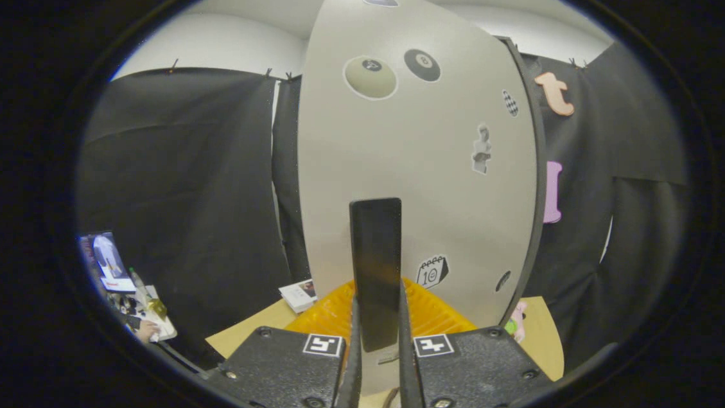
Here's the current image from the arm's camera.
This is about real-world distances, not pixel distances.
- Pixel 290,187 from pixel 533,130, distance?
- Roughly 1.106 m.
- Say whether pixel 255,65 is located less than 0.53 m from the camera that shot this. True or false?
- False.
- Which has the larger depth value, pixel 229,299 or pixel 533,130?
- Pixel 229,299.
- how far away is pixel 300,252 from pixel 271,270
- Roughly 0.227 m.
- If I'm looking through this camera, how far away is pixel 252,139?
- Roughly 1.009 m.
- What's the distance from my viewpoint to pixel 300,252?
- Roughly 1.159 m.
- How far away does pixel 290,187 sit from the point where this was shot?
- Roughly 1.113 m.
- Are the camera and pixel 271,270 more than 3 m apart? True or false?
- False.
